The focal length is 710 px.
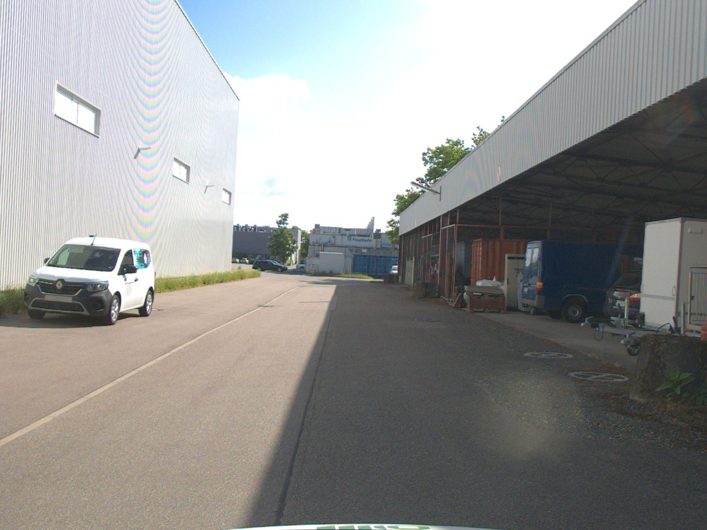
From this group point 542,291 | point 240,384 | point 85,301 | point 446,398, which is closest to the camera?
point 446,398

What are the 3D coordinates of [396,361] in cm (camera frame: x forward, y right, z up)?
(1138, 69, -147)

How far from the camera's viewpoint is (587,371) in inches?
423

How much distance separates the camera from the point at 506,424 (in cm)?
702

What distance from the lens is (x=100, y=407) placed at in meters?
7.58

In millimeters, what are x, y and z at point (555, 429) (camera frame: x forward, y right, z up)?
(6862, 1925, -1498)

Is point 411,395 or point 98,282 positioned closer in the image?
point 411,395

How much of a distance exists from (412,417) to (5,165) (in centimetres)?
1688

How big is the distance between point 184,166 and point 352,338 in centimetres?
3022

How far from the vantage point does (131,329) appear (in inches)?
583

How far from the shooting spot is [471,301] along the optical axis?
24.3 meters

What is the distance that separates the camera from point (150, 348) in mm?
12329

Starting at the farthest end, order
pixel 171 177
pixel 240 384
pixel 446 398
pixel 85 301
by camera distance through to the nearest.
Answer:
pixel 171 177 → pixel 85 301 → pixel 240 384 → pixel 446 398

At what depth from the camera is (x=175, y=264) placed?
40870 millimetres

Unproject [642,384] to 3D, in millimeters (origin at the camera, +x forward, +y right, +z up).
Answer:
(8321, 3327, -1316)

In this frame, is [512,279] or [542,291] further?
[512,279]

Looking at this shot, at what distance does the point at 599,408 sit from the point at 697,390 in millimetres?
1103

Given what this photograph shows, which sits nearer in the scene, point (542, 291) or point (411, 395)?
point (411, 395)

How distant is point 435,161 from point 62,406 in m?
67.3

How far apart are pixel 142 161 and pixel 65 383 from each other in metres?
26.0

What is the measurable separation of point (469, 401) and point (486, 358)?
396cm

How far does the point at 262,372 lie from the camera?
33.3 ft

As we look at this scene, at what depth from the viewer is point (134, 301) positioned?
16.7 meters
